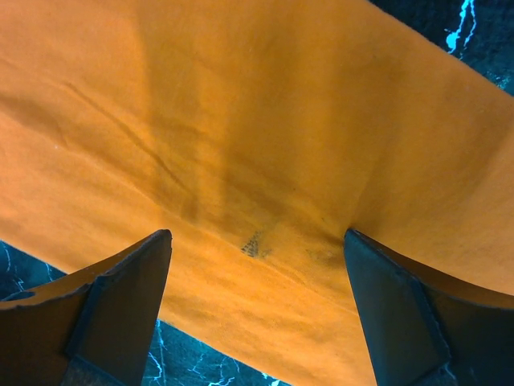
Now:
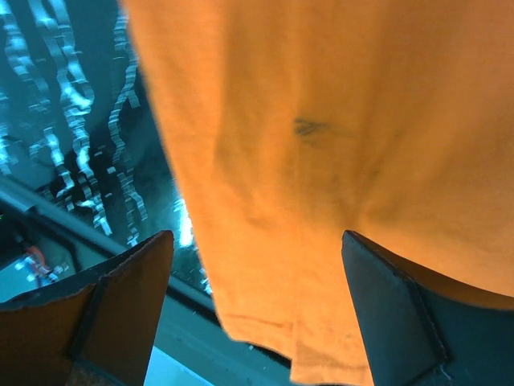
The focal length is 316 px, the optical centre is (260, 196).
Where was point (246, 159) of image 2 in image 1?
hidden
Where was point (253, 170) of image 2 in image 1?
hidden
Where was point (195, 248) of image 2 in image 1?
hidden
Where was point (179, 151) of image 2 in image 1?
hidden
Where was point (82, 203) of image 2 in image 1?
out of view
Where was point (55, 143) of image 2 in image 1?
out of view
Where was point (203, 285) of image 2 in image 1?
out of view
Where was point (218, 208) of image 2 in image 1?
hidden
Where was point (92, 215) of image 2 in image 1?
out of view
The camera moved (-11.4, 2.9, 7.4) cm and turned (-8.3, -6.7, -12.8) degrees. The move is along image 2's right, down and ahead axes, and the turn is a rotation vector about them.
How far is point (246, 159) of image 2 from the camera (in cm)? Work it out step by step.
Same point in image 1: hidden, so can't triangulate
Depth by eye ~ 16.8 cm
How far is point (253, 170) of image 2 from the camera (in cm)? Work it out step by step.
Same point in image 1: hidden, so can't triangulate
Depth by eye ~ 17.0 cm
